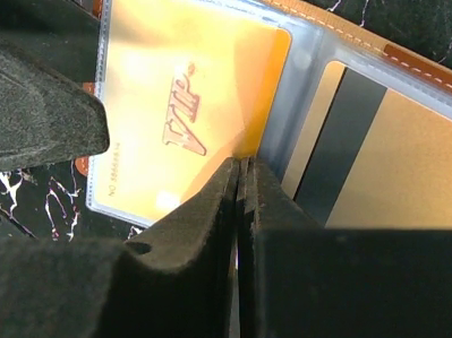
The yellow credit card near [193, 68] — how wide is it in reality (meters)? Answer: 0.057 m wide.
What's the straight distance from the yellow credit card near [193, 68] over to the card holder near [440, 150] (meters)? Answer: Approximately 0.076 m.
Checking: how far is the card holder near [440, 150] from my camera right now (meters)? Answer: 0.114 m or so.
